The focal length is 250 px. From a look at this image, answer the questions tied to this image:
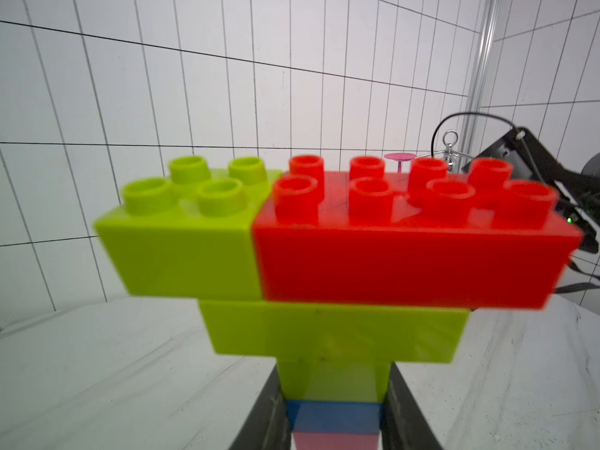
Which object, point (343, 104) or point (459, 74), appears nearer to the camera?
point (343, 104)

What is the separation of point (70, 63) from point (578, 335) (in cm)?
99.7

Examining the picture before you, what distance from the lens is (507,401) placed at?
316mm

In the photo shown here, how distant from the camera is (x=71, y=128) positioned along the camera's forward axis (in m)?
0.49

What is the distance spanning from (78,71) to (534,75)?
99.7 centimetres

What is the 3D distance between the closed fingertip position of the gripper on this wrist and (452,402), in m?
0.35

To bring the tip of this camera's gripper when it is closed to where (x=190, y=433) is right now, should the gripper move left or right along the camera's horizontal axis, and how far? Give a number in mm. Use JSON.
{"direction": "left", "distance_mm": 137}

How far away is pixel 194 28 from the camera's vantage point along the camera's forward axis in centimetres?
49.6

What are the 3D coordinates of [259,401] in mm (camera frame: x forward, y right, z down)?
(81, -12, 51)

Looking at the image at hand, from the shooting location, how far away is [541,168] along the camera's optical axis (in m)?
0.21

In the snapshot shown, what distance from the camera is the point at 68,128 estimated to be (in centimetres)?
48.4

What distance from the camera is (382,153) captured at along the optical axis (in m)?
0.70

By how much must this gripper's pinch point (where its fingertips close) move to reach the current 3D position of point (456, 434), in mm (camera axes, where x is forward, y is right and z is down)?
(192, 179, 191)

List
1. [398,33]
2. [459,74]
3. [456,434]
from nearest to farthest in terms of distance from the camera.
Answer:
[456,434] → [398,33] → [459,74]

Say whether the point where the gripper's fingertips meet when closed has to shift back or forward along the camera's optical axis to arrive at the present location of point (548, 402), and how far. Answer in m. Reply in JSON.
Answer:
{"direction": "forward", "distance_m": 0.217}

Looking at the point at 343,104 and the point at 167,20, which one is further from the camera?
the point at 343,104

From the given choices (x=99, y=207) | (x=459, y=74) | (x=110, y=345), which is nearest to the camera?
(x=110, y=345)

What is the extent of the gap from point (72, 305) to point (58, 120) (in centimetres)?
31.8

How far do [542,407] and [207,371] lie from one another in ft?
1.55

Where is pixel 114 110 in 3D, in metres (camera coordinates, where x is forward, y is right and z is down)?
(0.495, -0.320, -0.188)

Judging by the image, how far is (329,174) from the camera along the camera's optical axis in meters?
0.07

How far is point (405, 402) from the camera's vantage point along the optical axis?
0.229ft

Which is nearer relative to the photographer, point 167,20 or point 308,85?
point 167,20

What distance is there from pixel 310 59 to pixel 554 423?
72.6cm

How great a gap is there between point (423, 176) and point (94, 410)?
17.96 inches

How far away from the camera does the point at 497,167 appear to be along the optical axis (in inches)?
2.09

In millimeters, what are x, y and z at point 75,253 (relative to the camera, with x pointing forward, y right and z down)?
(546, -421, 51)
